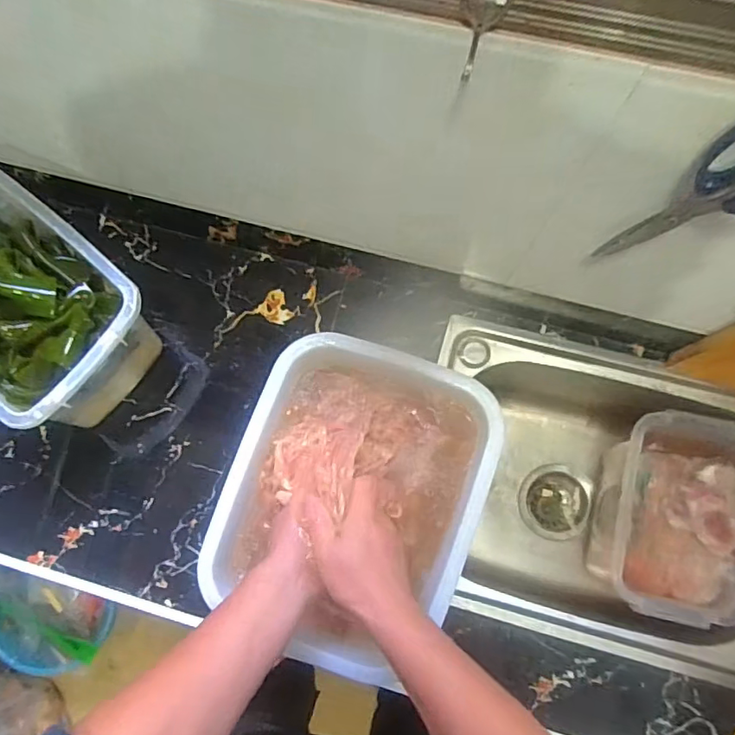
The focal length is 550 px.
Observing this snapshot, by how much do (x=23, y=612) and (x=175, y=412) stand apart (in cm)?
70.8

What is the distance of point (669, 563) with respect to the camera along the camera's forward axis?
2.215 feet

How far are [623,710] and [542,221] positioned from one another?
0.514 meters

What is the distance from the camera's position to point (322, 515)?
0.472 meters

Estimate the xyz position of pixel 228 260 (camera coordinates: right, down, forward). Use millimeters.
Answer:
(-177, -129, 698)

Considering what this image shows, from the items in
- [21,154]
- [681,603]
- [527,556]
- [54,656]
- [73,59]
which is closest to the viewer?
[73,59]

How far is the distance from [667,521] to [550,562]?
16.2 cm

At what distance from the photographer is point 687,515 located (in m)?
0.673

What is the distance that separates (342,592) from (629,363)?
46.3 cm

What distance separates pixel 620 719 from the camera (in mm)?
578

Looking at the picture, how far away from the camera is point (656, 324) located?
25.03 inches

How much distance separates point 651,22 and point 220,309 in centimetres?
49.3

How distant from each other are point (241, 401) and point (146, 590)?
254 mm

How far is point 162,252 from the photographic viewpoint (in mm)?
698

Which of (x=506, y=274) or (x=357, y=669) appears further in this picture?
(x=506, y=274)

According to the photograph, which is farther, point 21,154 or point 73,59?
point 21,154

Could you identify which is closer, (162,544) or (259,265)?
(162,544)

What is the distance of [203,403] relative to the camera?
666mm

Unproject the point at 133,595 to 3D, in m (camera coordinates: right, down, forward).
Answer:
(-0.279, 0.271, 0.593)

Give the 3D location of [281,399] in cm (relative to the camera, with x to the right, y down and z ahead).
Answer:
(-9.2, 3.5, 57.0)

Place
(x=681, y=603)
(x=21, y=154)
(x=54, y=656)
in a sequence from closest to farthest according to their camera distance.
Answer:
(x=21, y=154) → (x=681, y=603) → (x=54, y=656)

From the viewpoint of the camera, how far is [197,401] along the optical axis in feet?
2.191

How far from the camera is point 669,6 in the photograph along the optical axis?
0.334 m
